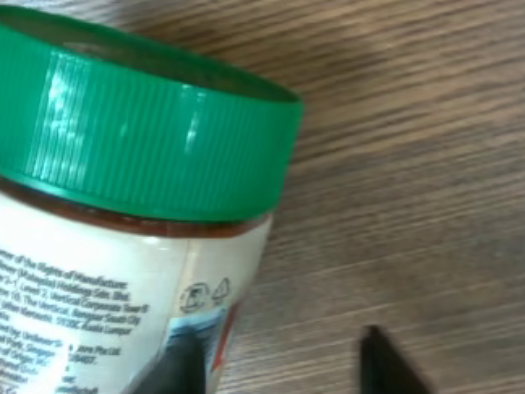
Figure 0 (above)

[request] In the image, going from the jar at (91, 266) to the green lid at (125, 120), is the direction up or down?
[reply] up
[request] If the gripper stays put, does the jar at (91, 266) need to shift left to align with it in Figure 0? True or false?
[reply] false
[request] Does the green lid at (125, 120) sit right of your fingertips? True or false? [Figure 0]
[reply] false
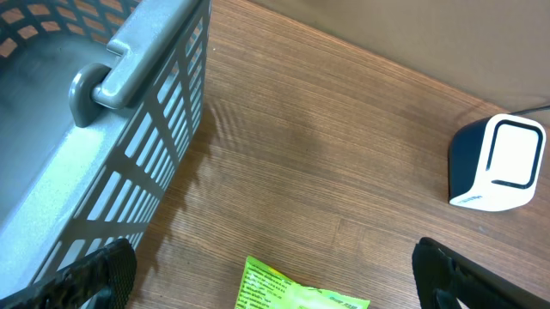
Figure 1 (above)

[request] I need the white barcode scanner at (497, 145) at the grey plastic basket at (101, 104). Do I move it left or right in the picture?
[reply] left
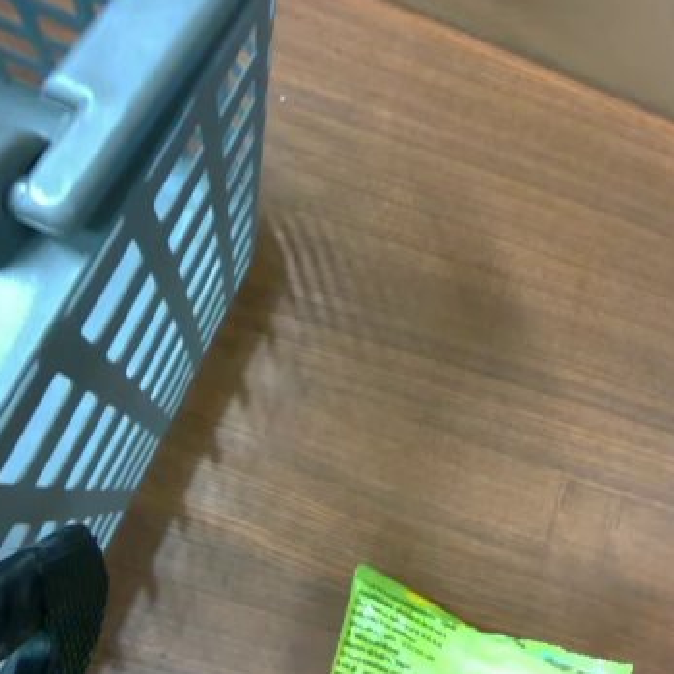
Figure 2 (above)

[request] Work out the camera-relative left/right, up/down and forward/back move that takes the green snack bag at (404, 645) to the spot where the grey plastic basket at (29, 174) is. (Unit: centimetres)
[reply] left by 6.5, up by 18.3 and back by 19.0
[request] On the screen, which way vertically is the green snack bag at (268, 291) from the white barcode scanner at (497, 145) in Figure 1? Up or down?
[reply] down
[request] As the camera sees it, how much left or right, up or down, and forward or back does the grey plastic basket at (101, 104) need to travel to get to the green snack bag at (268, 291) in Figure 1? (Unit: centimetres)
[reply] right by 6.7, down by 17.4 and forward by 18.9
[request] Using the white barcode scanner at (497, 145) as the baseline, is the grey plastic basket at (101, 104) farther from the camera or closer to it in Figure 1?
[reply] closer
